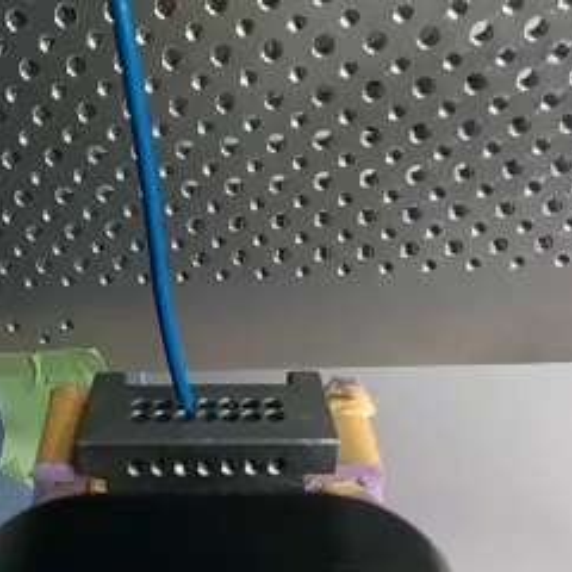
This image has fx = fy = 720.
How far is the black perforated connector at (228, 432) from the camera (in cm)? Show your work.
Actual size ~ 3.9 cm
Edge pixels: (77, 432), (334, 432)
Apparent size = 334 - 77 = 257 px
Depth = focal length * actual size / apparent size = 720 * 3.9 / 257 = 10.9 cm
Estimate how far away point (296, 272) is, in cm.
35.6
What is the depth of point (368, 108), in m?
0.30
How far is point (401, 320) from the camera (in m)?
0.37
